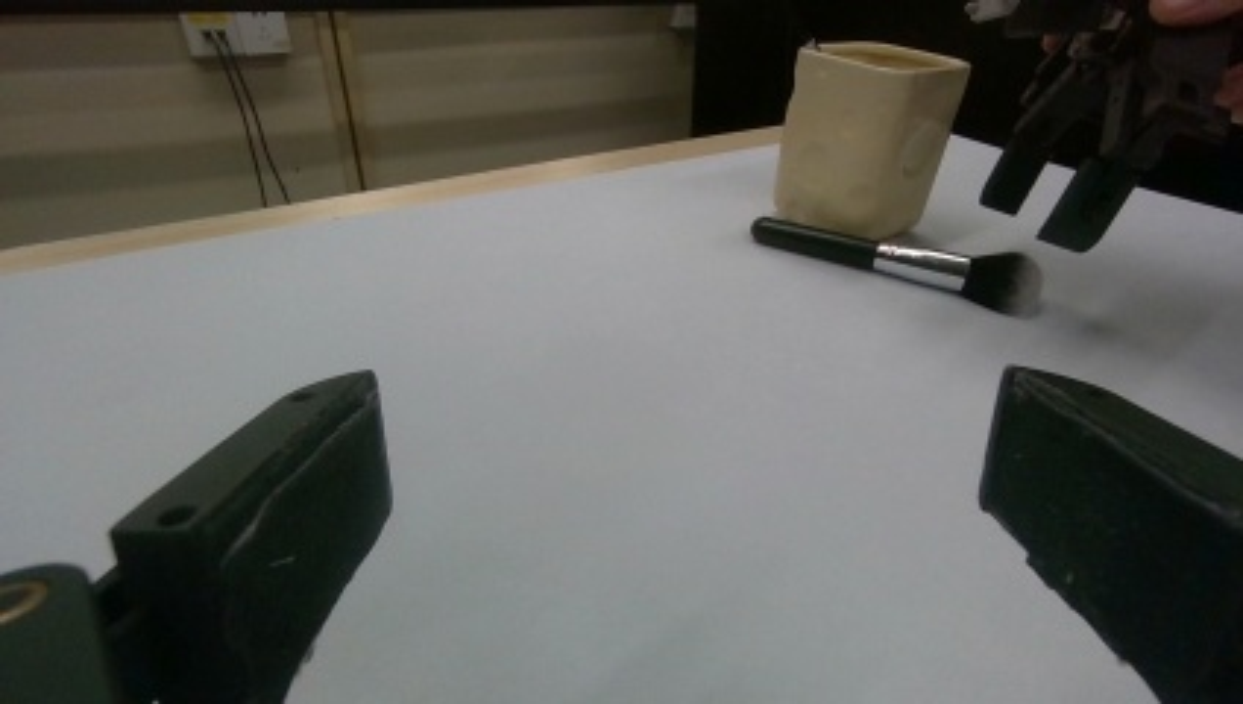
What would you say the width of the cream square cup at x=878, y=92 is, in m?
0.096 m
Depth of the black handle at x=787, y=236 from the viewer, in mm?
397 mm
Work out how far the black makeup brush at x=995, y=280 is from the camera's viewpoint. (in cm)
34.6 cm
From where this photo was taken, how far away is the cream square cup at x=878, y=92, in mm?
353 mm
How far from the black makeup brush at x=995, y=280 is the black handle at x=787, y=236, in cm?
11.8 cm
